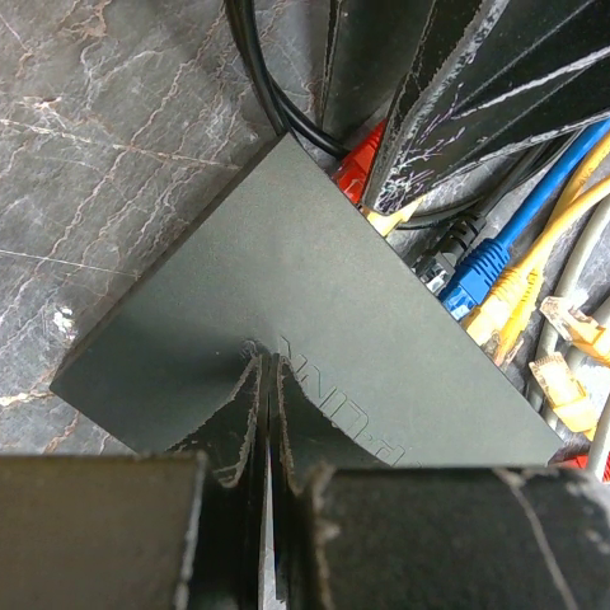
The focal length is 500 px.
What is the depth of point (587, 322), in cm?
19.3
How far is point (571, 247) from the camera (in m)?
0.208
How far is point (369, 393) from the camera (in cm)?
16.5
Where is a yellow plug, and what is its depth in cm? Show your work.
Pixel: (566, 393)
Endpoints: (549, 402), (581, 384)
Span in pixels = √((581 − 549)² + (402 − 384)²) = 37 px
Real span ≈ 1.3 cm
Distance = focal length × real span / span in pixels = 500 × 1.3 / 37 = 17.6 cm
